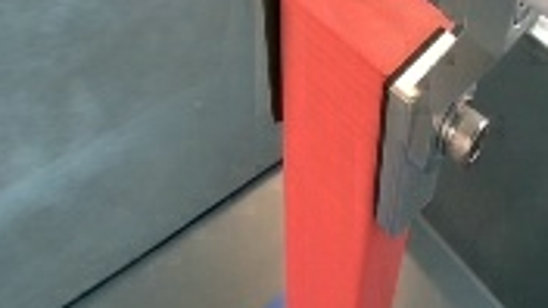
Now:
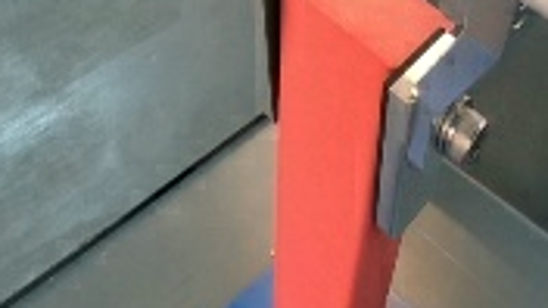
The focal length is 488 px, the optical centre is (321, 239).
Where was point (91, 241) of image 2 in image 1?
[140, 255]
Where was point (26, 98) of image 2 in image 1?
[93, 130]
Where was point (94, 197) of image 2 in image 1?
[144, 219]
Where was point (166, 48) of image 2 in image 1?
[208, 94]
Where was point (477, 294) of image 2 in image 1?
out of view
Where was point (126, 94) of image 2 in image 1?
[173, 133]
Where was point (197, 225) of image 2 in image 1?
[229, 254]
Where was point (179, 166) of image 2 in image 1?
[213, 197]
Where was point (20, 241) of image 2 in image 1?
[84, 252]
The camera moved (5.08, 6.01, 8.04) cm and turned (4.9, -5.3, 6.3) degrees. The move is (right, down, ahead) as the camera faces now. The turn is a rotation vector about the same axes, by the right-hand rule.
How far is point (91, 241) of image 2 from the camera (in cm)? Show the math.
Same point in image 1: (140, 255)
Lens distortion: small
Corrected for the turn = (140, 255) rotated by (-4.9, 5.3, -6.3) degrees = (194, 313)
Parallax in x = 194 - 91 = 103 px
Pixels from centre = 194 - 321 = -127 px
Depth = (focal length * move right - pixels from centre * move ahead) / parallax = (488 * 5.08 - (-127) * 8.04) / 103 = (2479.04 - (-1021.08)) / 103 = 3500.12 / 103 = 34.0 cm
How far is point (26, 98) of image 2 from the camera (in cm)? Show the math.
Same point in image 1: (93, 130)
Lens distortion: small, but non-square pixels can throw off triangulation
Depth by eye: about 33.3 cm
